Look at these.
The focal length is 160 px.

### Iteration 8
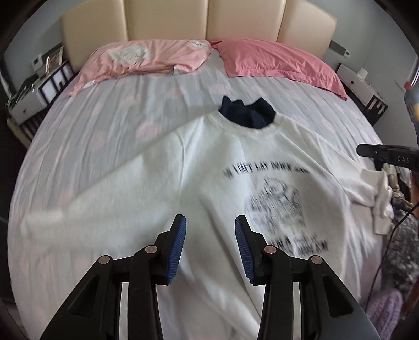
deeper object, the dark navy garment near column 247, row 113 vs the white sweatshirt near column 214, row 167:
the dark navy garment
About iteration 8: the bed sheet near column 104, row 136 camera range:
35.6cm
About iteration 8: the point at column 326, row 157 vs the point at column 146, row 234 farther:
the point at column 326, row 157

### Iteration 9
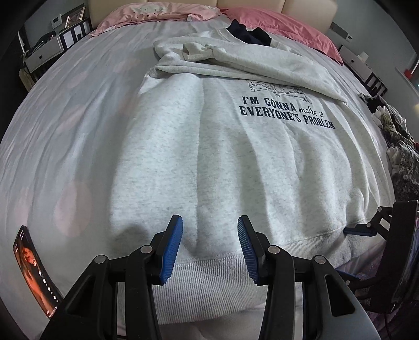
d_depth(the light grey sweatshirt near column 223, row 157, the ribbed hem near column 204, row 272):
5.1cm

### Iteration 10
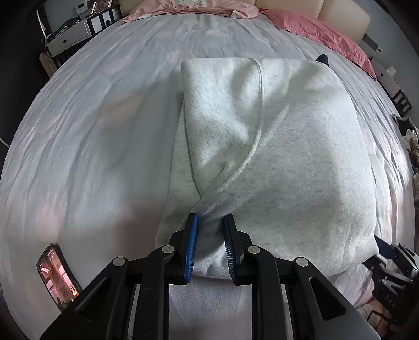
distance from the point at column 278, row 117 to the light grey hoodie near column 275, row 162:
5.1cm

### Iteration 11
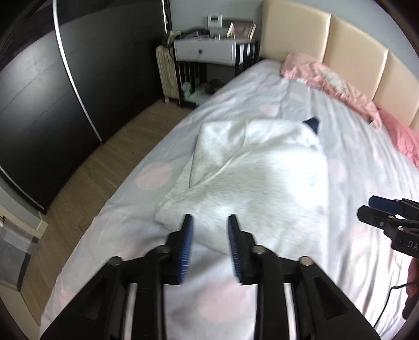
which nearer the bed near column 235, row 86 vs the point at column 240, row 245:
the point at column 240, row 245
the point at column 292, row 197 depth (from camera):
20.1cm
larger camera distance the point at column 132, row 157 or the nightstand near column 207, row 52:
the point at column 132, row 157
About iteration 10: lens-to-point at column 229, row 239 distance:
8.8cm
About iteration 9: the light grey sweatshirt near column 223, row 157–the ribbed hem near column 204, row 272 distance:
12.4cm
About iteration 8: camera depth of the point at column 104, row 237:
24.0cm
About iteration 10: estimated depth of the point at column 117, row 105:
18.2cm
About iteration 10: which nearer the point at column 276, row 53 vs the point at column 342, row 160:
the point at column 342, row 160
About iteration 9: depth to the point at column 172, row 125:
18.6cm
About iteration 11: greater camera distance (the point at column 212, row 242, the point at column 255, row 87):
the point at column 255, row 87
